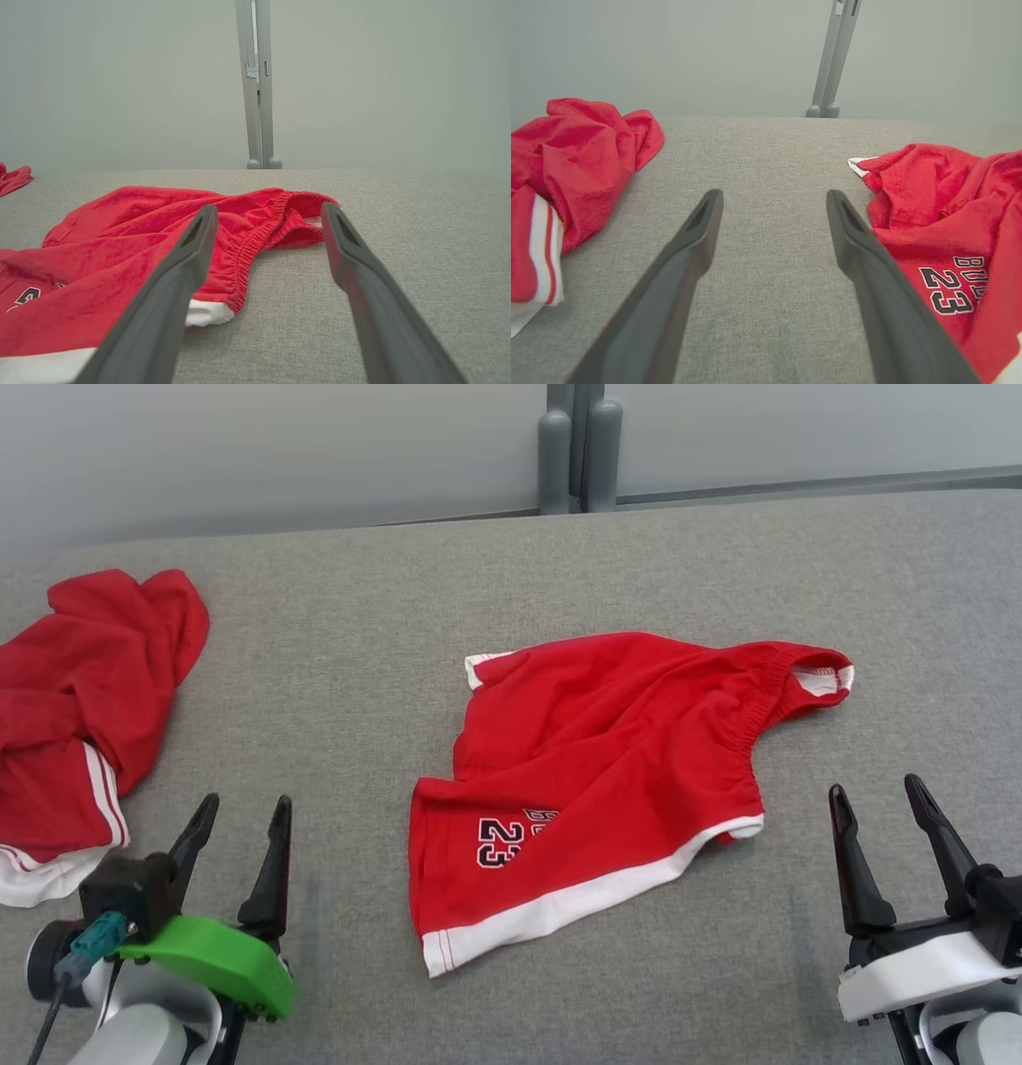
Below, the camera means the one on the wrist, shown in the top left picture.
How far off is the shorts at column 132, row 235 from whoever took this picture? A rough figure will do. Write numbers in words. Two hundred fifty-one millimetres
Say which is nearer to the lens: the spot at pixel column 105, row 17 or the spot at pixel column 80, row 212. The spot at pixel column 80, row 212
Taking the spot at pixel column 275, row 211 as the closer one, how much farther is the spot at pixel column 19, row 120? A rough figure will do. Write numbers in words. Four hundred ninety-three millimetres
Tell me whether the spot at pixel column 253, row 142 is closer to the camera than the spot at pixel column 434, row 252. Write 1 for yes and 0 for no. 0
